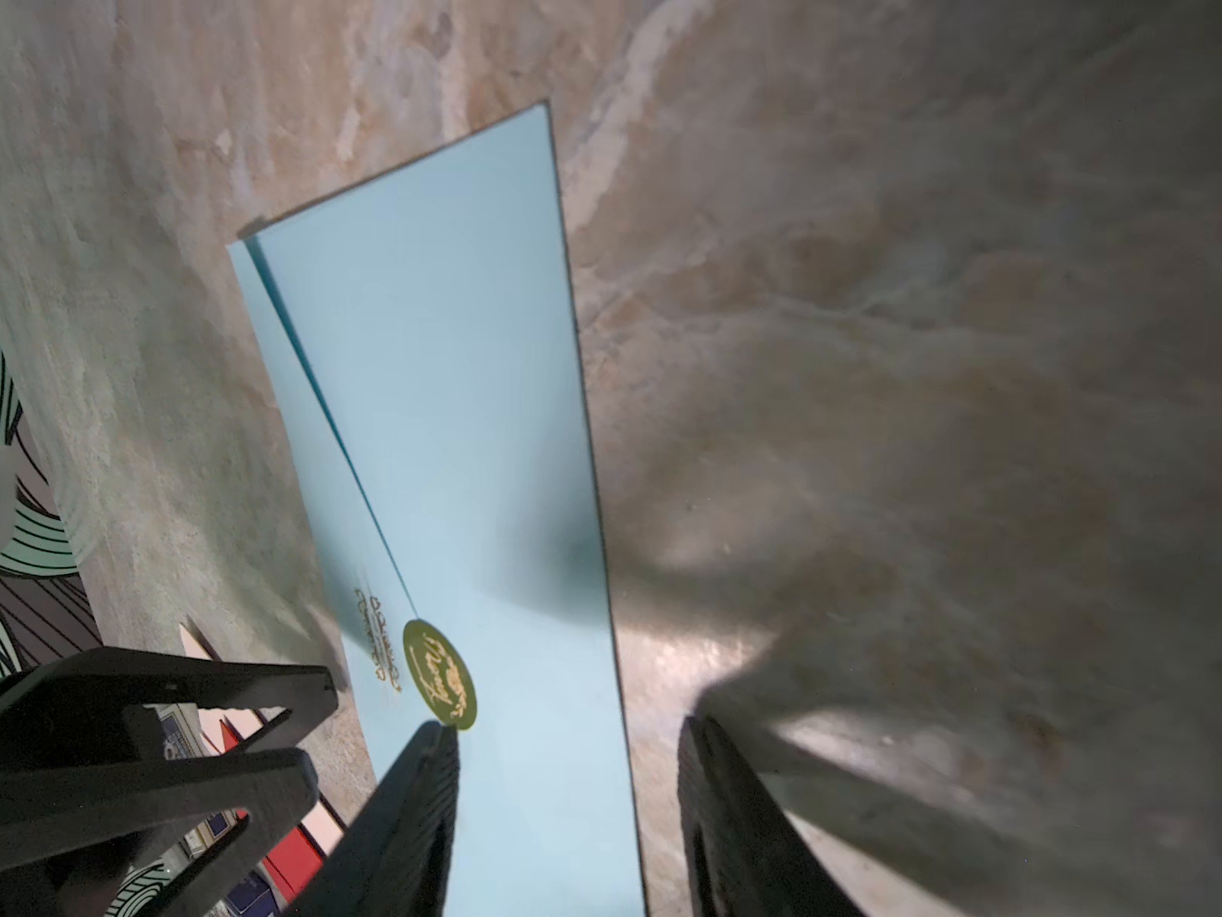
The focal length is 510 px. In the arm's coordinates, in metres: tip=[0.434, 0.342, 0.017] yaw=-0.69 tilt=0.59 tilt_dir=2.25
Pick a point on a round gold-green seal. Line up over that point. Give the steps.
Round gold-green seal: at (434, 663)
Going straight down, the gripper lands at: (602, 691)
Error right in the picture ~ -0.054 m
Error up in the picture ~ -0.021 m (as if seen from straight overhead; perspective puts the point's pixel above the landing spot)
Picture right, in the arm's axes = (cos(yaw), sin(yaw)) = (cos(-0.69), sin(-0.69)) = (0.771, -0.637)
Picture up, in the arm's axes = (-sin(yaw), cos(yaw)) = (0.637, 0.771)
Move = error right * picture right + error up * picture up = -0.054 * (0.771, -0.637) + (-0.021) * (0.637, 0.771) = (-0.055, 0.018) m
Goal = tip + move = (0.434, 0.342) + (-0.055, 0.018) = (0.379, 0.360) m
Distance to move = sqrt((-0.055)**2 + 0.018**2) = 0.058 m
Lined up already (within 0.02 m)? 0.058 >= 0.02, so no
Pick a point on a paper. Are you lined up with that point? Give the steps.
Paper: at (404, 288)
Going straight down, the gripper lands at: (602, 691)
Error right in the picture ~ -0.052 m
Error up in the picture ~ 0.074 m
Picture right, in the arm's axes = (cos(yaw), sin(yaw)) = (cos(-0.69), sin(-0.69)) = (0.771, -0.637)
Picture up, in the arm's axes = (-sin(yaw), cos(yaw)) = (0.637, 0.771)
Move = error right * picture right + error up * picture up = -0.052 * (0.771, -0.637) + 0.074 * (0.637, 0.771) = (0.007, 0.090) m
Goal = tip + move = (0.434, 0.342) + (0.007, 0.090) = (0.441, 0.432) m
Distance to move = sqrt(0.007**2 + 0.090**2) = 0.090 m
Lined up (within 0.02 m)? 0.090 >= 0.02, so no
